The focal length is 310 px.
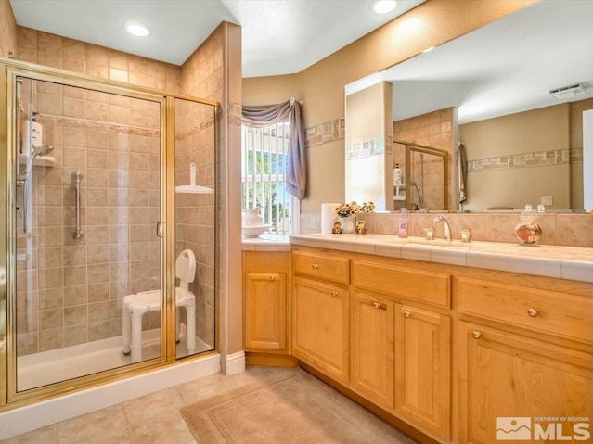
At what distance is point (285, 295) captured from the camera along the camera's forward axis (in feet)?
7.32

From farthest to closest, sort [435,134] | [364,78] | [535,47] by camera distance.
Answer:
[364,78]
[435,134]
[535,47]

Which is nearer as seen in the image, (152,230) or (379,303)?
(379,303)

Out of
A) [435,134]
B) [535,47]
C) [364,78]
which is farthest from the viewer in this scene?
[364,78]

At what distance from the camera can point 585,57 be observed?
1450 millimetres

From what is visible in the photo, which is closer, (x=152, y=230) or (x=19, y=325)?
(x=19, y=325)

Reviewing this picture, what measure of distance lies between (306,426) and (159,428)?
0.78 meters

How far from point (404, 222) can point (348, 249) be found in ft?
1.74

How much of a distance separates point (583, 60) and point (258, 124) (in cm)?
235

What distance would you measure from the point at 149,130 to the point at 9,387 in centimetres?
178

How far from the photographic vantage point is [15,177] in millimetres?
1697

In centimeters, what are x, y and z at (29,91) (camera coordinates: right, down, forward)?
(-161, -79, 188)

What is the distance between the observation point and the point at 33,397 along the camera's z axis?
1.69m

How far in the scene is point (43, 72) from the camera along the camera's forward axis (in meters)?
1.75

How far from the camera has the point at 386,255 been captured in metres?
1.58

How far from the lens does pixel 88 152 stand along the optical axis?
244 centimetres

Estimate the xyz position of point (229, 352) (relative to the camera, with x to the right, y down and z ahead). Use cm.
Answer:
(-48, 94, 223)

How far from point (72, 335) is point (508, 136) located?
324 cm

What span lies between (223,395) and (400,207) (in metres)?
1.71

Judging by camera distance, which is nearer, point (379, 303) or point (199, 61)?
point (379, 303)

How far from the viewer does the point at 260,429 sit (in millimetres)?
1637

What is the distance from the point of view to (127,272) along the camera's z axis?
2.52m

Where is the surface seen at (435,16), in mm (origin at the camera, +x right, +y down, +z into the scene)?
(864, -1279, 1943)
